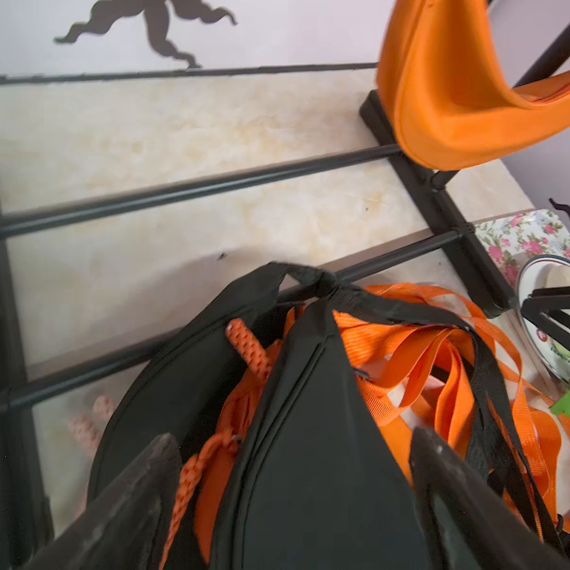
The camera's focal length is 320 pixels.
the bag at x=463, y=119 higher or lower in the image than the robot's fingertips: higher
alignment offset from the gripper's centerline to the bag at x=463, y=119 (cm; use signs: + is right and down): 13.8, -7.6
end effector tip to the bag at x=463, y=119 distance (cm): 26.9
